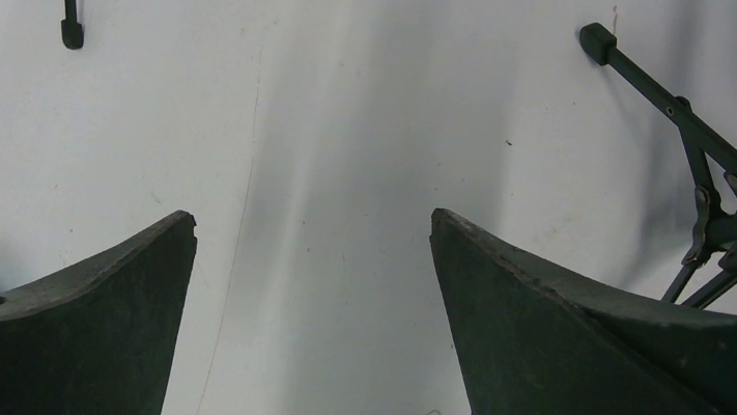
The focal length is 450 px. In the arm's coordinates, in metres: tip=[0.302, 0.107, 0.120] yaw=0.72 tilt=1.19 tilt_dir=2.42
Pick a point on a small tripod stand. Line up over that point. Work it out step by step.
Small tripod stand: pixel (720, 232)
Spot straight below the gripper: (373, 251)
Offset right in the picture: about 0.150 m
Offset up in the picture: about 0.000 m
Picture right, in the arm's axes = (cos(yaw), sin(yaw)) = (cos(0.72), sin(0.72)) = (0.752, 0.659)
Picture up, in the arm's axes = (-sin(yaw), cos(yaw)) = (-0.659, 0.752)
Move = offset right * picture right + offset up * picture up = 0.150 * (0.752, 0.659) + 0.000 * (-0.659, 0.752) = (0.113, 0.099) m
Goal = tip + move = (0.302, 0.107) + (0.113, 0.099) = (0.415, 0.206) m
Distance to move = sqrt(0.113^2 + 0.099^2) = 0.150 m
Lined up to begin with (within 0.02 m)? 0.150 >= 0.02, so no
